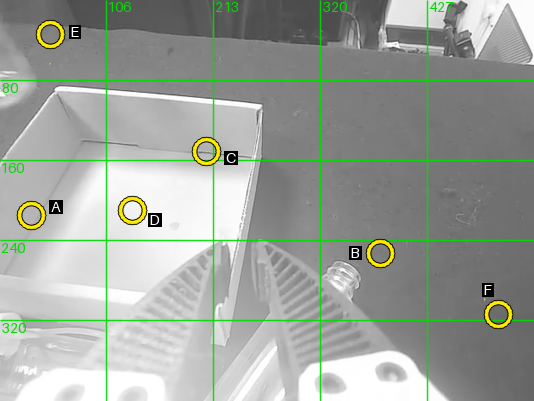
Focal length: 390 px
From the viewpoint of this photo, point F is 8.9 inches away.
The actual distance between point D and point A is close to 2.8 inches.
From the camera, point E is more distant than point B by 6.6 inches.
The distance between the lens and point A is 11.0 inches.
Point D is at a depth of 11.4 inches.
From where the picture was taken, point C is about 12.7 inches away.
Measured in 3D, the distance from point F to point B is 2.9 inches.
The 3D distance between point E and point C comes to 9.9 inches.
